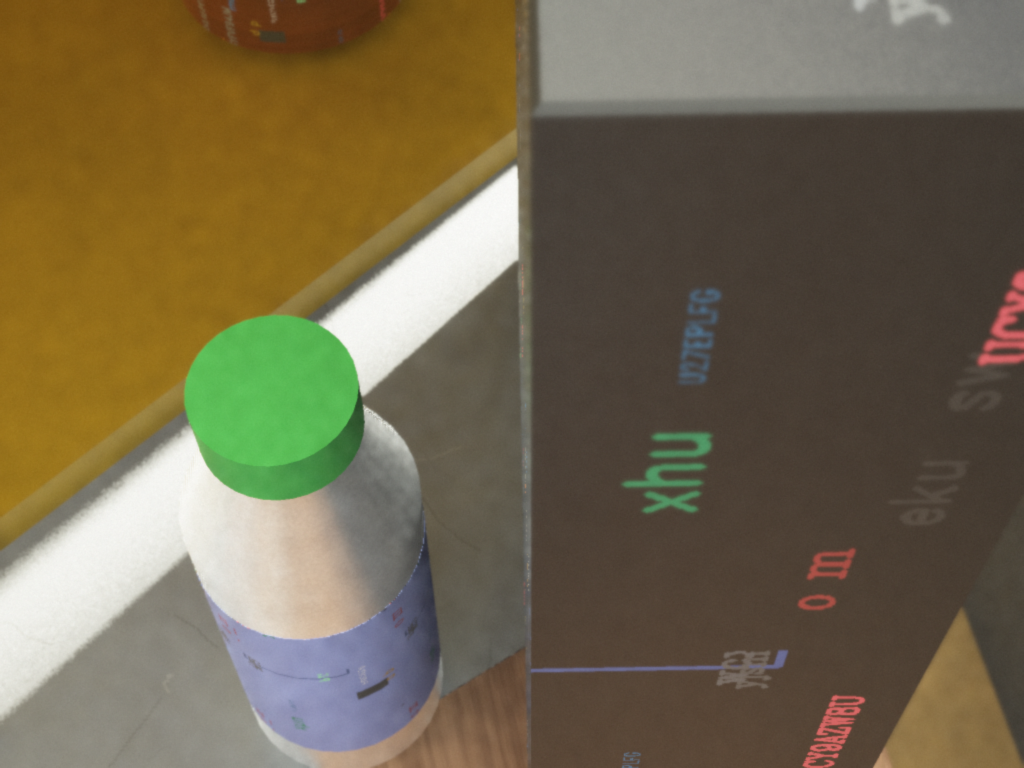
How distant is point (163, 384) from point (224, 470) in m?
0.155

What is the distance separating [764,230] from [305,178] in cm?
34.7

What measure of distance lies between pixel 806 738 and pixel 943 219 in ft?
0.438

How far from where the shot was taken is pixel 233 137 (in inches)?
19.20

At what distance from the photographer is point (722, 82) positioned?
0.132 meters

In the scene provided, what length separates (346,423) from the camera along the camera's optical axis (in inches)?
11.68

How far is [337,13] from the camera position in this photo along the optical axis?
48.6 cm

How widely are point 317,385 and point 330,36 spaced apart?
0.216m

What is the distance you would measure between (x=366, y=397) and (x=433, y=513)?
0.127ft

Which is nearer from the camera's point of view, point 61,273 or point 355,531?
point 355,531

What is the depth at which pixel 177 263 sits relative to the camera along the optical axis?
1.531ft

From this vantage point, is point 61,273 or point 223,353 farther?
point 61,273

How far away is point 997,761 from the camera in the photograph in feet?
4.494

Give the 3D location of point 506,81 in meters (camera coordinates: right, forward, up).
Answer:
(-0.002, 0.497, 0.086)

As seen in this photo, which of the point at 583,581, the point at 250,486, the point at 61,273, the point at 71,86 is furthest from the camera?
the point at 71,86

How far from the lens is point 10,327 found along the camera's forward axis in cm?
45.7

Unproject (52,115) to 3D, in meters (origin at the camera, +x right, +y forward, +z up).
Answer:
(-0.130, 0.492, 0.076)

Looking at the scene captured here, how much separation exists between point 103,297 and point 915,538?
307 millimetres

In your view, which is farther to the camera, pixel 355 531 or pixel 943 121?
pixel 355 531

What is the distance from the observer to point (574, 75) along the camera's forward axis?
5.23 inches

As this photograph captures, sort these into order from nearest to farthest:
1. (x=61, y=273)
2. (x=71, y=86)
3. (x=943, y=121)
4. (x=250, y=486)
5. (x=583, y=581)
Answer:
(x=943, y=121) < (x=583, y=581) < (x=250, y=486) < (x=61, y=273) < (x=71, y=86)

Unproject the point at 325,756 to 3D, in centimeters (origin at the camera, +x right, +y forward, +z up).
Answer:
(-4.3, 40.1, -8.6)

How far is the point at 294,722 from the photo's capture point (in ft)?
1.257
